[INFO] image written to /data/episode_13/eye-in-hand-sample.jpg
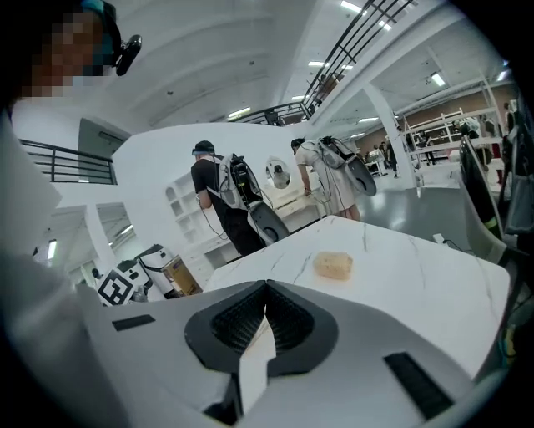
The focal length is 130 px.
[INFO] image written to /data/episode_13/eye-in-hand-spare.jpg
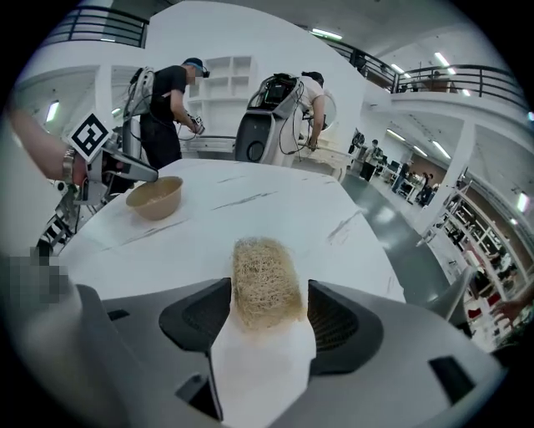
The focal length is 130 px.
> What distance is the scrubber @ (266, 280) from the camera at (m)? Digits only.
0.10
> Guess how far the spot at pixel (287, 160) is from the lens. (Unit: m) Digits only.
1.01
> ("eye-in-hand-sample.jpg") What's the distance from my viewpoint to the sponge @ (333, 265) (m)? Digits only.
0.26
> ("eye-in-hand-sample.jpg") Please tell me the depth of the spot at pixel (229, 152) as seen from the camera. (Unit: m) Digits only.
1.98
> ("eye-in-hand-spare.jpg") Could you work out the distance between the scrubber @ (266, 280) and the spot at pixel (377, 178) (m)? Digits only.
6.15
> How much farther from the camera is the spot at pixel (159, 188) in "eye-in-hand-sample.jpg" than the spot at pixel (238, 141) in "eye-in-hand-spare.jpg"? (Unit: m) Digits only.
0.90
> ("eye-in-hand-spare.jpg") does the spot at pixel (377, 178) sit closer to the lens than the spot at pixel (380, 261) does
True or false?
False
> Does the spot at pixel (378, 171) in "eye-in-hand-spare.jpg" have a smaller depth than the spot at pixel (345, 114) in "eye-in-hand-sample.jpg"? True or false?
False
